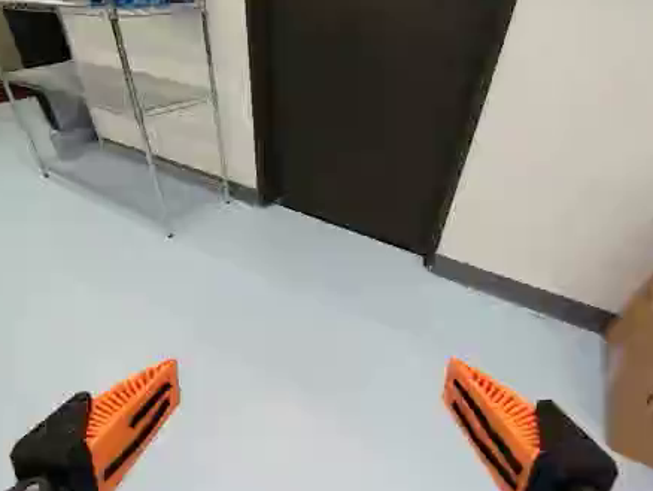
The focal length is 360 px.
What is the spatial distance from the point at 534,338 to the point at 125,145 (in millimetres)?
2455

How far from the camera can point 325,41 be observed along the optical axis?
1443mm

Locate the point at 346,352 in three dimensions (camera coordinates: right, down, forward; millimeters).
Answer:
(62, 348, 1120)

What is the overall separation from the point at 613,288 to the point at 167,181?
211.9 cm

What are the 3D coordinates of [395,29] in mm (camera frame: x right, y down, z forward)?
(227, -721, 1308)

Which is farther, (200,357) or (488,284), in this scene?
(488,284)

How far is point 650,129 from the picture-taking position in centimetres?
105.5

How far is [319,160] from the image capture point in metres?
1.701

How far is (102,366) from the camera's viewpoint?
1.000 metres

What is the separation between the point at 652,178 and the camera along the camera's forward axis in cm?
109.8

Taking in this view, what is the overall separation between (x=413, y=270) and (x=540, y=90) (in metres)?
0.715

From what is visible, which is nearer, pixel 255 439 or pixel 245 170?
pixel 255 439

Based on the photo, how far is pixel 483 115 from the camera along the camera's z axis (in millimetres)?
1247

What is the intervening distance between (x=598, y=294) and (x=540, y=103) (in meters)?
0.691

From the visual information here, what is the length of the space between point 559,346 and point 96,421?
4.710ft

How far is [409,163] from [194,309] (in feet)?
3.308

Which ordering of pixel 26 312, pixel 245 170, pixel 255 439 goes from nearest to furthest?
pixel 255 439
pixel 26 312
pixel 245 170

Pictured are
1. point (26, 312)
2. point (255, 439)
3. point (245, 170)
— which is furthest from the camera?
point (245, 170)

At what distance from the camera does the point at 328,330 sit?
1.195 metres

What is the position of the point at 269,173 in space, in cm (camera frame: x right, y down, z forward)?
(-29.5, -35.2, 182.3)

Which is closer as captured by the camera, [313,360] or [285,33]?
[313,360]

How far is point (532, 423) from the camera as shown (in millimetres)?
127

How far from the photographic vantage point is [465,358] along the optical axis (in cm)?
114.2
